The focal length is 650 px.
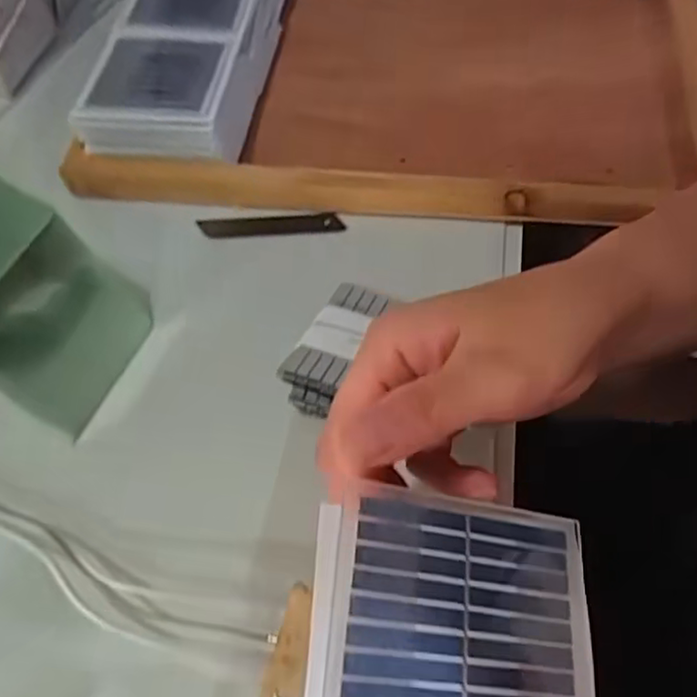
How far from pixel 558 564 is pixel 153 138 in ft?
1.293

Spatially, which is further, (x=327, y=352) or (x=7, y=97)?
(x=7, y=97)

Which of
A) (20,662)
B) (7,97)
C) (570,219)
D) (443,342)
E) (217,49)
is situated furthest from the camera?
(7,97)

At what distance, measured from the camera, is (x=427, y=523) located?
212 millimetres

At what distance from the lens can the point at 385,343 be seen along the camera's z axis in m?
0.229

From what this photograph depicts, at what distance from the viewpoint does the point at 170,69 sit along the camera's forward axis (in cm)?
50.4

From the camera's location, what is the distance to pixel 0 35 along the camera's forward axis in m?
0.566

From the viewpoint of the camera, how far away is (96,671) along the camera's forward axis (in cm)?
31.4

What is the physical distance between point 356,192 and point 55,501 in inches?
10.61

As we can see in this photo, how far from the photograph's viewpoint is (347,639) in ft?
0.610

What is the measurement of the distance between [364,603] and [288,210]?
34.7cm

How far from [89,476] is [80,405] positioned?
48mm

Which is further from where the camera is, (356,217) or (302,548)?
(356,217)

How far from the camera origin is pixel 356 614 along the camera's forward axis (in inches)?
7.50

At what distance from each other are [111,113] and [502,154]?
281 millimetres

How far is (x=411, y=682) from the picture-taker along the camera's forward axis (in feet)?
0.602

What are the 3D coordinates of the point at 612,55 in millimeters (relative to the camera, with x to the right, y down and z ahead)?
(234, -251, 573)

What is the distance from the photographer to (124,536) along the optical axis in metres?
0.355

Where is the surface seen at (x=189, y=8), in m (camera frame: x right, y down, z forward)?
(-0.124, -0.271, 0.581)

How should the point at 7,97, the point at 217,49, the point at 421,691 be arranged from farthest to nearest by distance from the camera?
1. the point at 7,97
2. the point at 217,49
3. the point at 421,691

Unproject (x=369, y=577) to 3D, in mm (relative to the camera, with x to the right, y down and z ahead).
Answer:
(8, 73, 197)

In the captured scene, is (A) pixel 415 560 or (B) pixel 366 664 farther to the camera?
(A) pixel 415 560

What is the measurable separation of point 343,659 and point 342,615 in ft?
0.041
